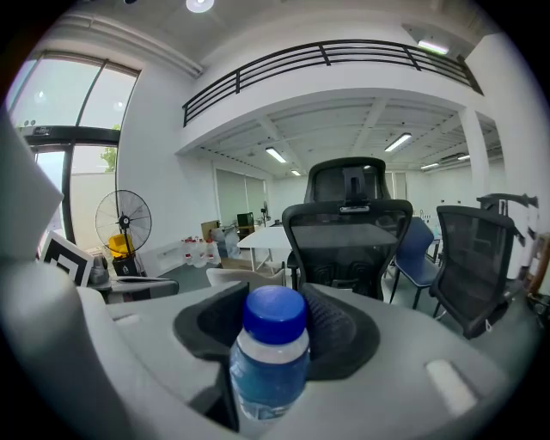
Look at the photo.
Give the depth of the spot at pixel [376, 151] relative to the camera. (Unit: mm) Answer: 3464 millimeters
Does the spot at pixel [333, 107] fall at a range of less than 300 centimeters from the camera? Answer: yes
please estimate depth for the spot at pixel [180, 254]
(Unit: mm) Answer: 2267 millimeters
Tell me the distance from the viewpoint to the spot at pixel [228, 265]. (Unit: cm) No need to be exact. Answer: 252 centimeters
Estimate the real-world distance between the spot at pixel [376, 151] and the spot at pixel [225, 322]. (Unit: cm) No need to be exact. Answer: 535 centimeters
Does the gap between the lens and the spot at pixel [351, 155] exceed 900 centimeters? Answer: no
